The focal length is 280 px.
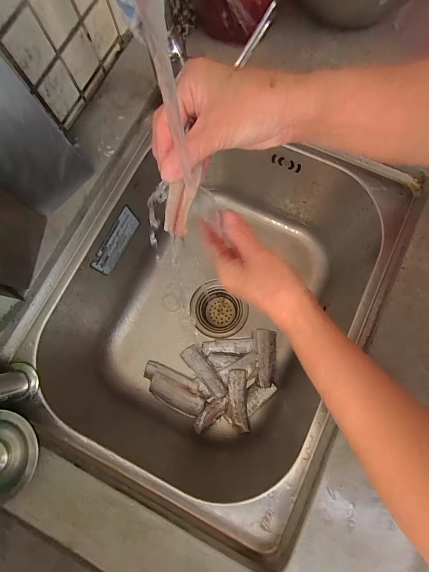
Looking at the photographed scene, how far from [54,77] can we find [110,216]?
6.16 inches

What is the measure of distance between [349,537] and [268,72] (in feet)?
1.32

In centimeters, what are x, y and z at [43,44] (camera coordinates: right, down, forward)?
(-17.4, -24.5, 29.9)

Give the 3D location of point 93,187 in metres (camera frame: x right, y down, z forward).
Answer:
(-0.149, -0.121, 0.355)

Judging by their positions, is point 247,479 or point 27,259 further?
point 247,479

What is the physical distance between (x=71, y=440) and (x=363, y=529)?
0.31m

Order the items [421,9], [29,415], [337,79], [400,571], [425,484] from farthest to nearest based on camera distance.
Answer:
[421,9], [29,415], [400,571], [337,79], [425,484]

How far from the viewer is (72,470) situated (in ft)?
0.94

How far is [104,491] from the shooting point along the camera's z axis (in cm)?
28.3

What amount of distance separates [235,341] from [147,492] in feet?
0.88

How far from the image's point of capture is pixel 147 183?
1.396 feet

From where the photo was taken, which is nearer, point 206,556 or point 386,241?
point 206,556

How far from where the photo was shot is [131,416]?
443mm

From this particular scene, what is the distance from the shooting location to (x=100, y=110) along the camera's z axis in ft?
1.22

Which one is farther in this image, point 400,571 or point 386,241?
point 386,241

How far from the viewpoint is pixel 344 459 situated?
27.5cm

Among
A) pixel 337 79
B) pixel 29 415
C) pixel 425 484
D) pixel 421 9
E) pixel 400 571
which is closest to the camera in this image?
pixel 425 484

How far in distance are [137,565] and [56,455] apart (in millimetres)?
131

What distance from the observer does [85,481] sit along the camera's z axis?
28.5cm

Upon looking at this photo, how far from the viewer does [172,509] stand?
287 mm

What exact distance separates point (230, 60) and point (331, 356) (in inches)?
16.89

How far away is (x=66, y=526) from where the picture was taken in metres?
0.28

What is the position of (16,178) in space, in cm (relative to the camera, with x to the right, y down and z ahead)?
(-20.0, -10.8, 29.4)
